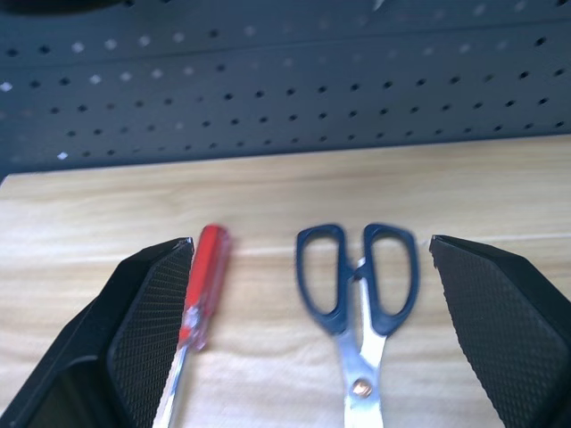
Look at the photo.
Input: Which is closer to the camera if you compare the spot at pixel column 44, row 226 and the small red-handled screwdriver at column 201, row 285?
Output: the small red-handled screwdriver at column 201, row 285
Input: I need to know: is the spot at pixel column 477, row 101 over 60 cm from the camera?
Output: no
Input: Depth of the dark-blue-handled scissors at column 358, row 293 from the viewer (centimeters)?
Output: 22.7 cm
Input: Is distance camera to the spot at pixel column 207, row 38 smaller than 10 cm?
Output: no
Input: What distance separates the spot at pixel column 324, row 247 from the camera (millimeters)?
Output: 251 mm
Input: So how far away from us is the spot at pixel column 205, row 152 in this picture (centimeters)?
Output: 31.4 cm
